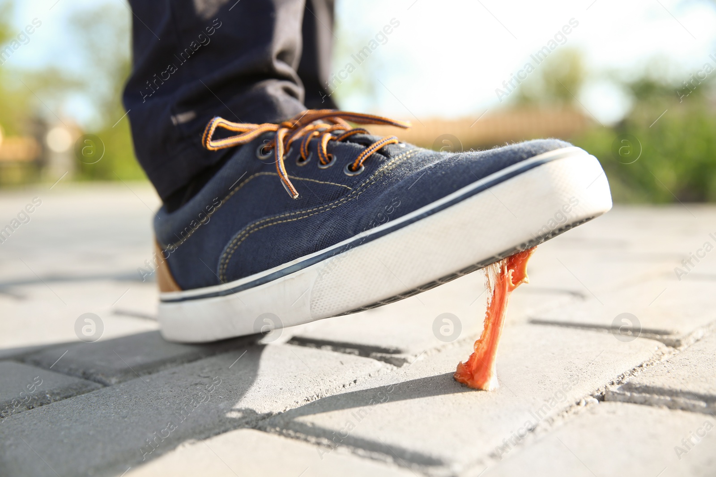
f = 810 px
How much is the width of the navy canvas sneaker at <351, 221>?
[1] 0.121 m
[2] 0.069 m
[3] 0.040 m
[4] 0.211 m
[1] 0.121 m
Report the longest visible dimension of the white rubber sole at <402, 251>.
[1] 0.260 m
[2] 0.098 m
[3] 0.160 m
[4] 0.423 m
[1] 0.260 m
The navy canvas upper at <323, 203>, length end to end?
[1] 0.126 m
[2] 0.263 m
[2] 0.263 m
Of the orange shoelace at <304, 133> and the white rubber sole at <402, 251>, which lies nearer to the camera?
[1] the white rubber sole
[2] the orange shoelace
[1] the white rubber sole
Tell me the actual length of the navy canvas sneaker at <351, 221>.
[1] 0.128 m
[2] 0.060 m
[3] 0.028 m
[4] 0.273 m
[4] 0.273 m
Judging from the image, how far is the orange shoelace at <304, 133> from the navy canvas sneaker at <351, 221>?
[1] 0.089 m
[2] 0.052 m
[1] 0.089 m
